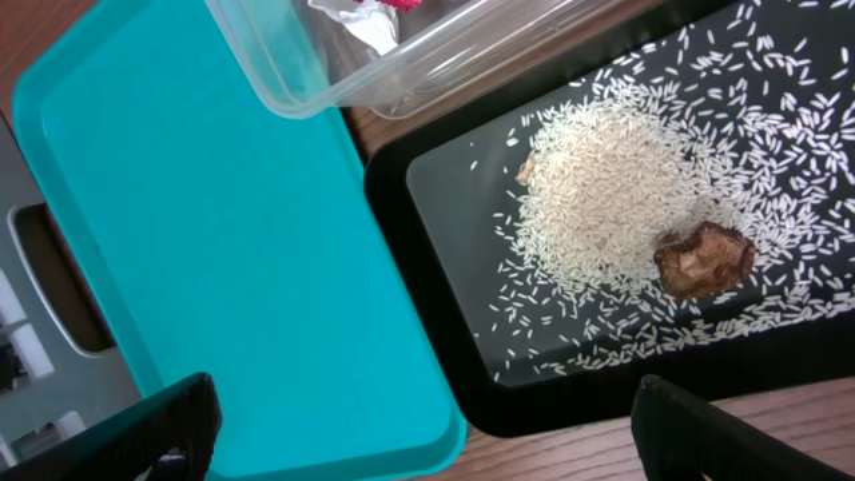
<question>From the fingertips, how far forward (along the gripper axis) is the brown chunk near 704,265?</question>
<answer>Roughly 123 mm ahead of the tips.</answer>
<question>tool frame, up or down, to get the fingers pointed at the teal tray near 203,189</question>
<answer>In the gripper's frame, pointing straight at the teal tray near 203,189 requires the gripper to move down.</answer>
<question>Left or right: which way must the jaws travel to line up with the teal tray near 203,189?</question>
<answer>Hmm, left.</answer>
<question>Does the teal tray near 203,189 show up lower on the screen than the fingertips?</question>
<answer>No.</answer>
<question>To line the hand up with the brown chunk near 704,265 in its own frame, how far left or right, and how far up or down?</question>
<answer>Move 142 mm right and 32 mm down.</answer>
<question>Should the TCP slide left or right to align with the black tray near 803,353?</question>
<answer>For the black tray near 803,353, it's right.</answer>
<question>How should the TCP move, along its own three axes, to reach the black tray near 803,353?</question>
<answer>It's 204 mm right, 81 mm down and 114 mm forward.</answer>
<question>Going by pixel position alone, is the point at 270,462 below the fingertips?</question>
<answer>Yes.</answer>
